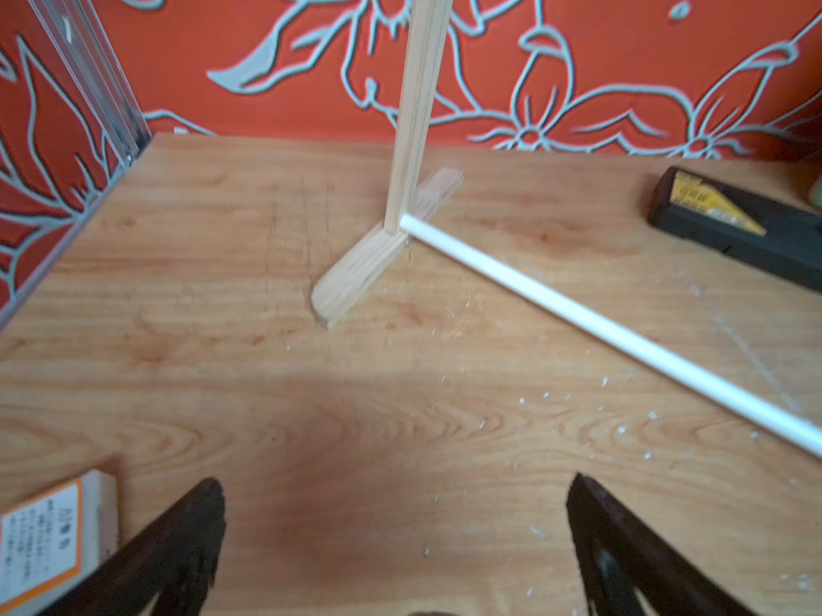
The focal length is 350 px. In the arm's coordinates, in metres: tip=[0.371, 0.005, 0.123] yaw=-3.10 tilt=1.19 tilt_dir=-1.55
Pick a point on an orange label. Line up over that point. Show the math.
Orange label: pixel (43, 538)
Spot straight below the gripper: (383, 553)
Offset right in the picture ≈ -0.159 m
Offset up in the picture ≈ 0.004 m
Picture right, in the arm's axes = (cos(yaw), sin(yaw)) = (cos(-3.10), sin(-3.10)) = (-0.999, -0.042)
Picture up, in the arm's axes = (-sin(yaw), cos(yaw)) = (0.042, -0.999)
Move = offset right · picture right + offset up · picture up = -0.159 · (-0.999, -0.042) + 0.004 · (0.042, -0.999) = (0.159, 0.003) m
Goal = tip + move = (0.371, 0.005) + (0.159, 0.003) = (0.530, 0.008) m
Distance to move = √(0.159² + 0.003²) = 0.159 m
Lined up already (within 0.02 m)? 0.159 ≥ 0.02, so no
